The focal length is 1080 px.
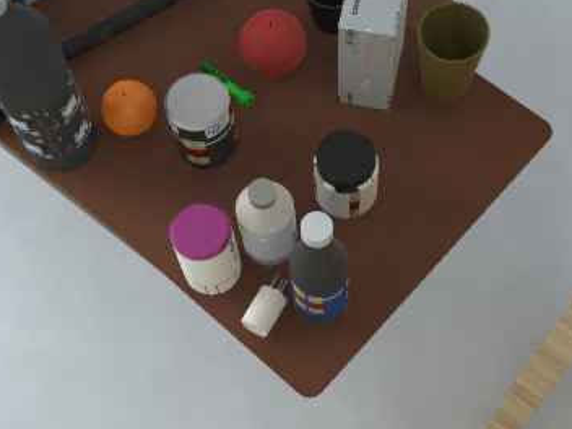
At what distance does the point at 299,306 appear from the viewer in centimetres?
115.7

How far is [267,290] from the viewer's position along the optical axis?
3.883 feet

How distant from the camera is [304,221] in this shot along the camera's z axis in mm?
1001

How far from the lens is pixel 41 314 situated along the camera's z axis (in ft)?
6.56

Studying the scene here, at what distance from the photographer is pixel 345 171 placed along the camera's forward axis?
1.17 m

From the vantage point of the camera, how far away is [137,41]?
1355mm

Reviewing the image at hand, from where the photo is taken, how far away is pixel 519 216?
202.8 centimetres
